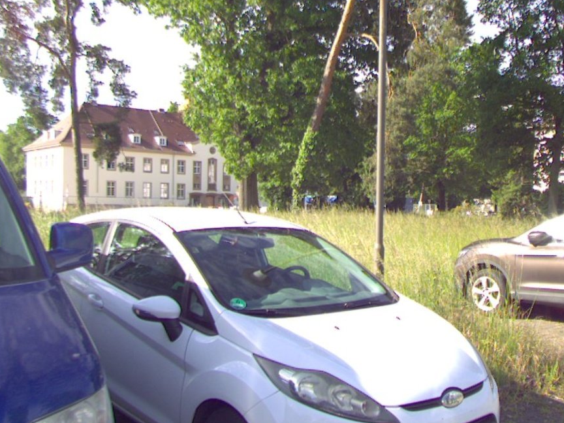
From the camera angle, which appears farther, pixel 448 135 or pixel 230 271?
pixel 448 135

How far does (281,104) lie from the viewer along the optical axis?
37978mm

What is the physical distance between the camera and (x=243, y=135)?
1398 inches

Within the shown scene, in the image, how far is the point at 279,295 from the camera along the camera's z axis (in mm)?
3885

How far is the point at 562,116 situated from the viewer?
1512 inches

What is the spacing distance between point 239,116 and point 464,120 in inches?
1417

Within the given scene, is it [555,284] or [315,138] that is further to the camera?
[315,138]

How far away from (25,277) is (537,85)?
35136mm

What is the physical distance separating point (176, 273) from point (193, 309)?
32cm

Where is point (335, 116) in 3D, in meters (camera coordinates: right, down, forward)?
(2.81, -4.76, 33.77)

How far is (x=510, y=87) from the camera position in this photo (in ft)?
122

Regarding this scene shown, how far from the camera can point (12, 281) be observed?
7.27ft

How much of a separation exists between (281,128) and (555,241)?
3229 centimetres

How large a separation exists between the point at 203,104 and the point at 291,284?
30571 millimetres

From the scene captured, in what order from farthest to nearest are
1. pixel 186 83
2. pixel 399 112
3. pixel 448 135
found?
pixel 448 135 → pixel 186 83 → pixel 399 112

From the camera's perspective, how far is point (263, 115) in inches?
1423

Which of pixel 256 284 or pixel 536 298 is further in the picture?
pixel 536 298

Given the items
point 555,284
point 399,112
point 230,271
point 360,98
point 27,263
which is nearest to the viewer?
point 27,263

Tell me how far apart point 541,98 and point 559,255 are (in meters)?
31.0

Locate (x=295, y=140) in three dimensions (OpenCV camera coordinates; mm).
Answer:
(748, -3610, 34406)

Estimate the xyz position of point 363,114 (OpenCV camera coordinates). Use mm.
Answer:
(4017, -4543, 31495)

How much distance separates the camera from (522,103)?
3982 cm

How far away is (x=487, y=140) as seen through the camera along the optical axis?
144ft
